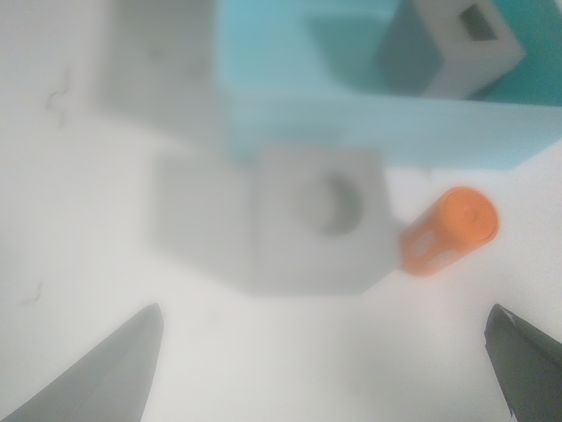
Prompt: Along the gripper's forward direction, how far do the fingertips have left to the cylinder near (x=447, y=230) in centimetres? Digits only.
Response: 15.7

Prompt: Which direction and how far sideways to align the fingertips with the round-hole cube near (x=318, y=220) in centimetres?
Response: right by 1.8

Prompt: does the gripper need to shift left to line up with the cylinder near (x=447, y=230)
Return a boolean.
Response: False

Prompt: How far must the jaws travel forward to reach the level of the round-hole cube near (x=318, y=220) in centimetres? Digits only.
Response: 15.8

